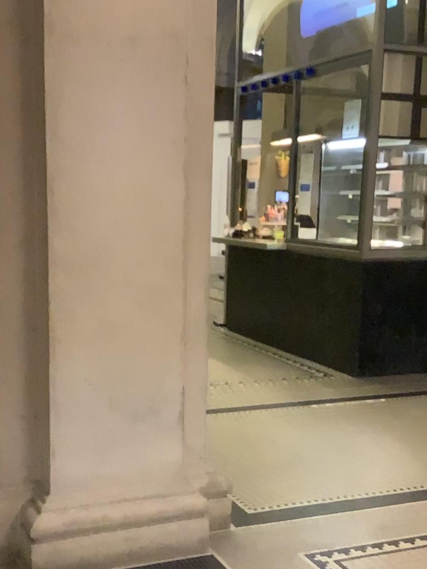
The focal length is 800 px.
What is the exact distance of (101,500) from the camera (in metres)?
2.97

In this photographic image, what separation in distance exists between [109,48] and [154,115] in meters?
0.28

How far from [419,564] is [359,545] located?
255 millimetres

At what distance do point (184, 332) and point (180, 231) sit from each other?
416 mm

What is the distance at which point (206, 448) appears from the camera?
366cm

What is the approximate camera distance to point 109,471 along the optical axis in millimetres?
3000

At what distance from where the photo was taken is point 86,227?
9.44 feet

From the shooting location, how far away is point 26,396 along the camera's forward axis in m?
3.02

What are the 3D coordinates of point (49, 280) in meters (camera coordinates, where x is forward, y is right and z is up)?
(2.86, -0.59, 0.02)

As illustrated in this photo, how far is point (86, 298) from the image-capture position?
291cm

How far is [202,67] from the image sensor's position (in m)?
3.13

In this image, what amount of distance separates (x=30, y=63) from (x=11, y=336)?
39.0 inches

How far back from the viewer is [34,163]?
2864 millimetres

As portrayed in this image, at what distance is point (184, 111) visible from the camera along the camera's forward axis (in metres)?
3.07

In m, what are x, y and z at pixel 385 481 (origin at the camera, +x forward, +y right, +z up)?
(3.94, 0.86, -0.98)

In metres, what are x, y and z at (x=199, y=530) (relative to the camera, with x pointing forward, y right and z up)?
(3.12, -0.06, -0.98)
